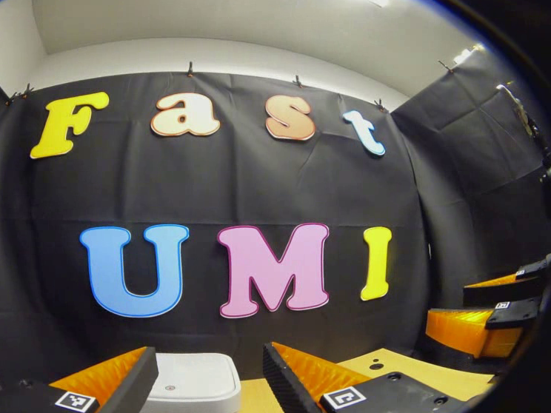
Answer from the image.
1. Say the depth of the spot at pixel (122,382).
About 2.5 inches from the camera.
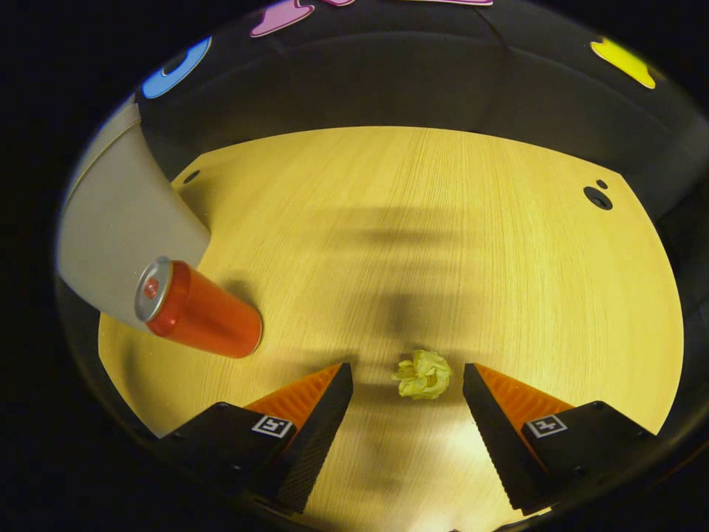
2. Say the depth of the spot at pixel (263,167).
About 14.4 inches from the camera.
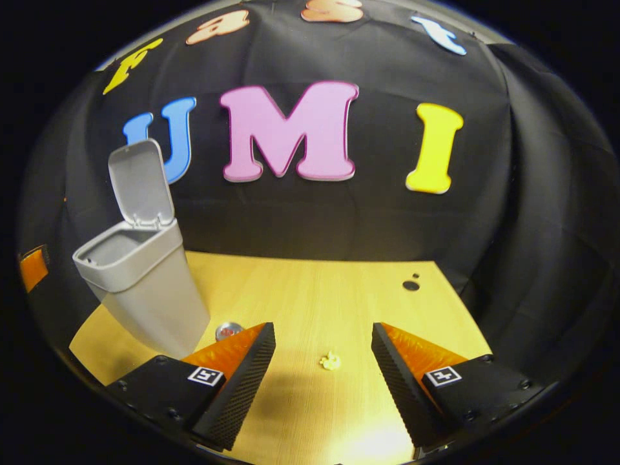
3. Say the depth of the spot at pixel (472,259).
About 25.4 inches from the camera.
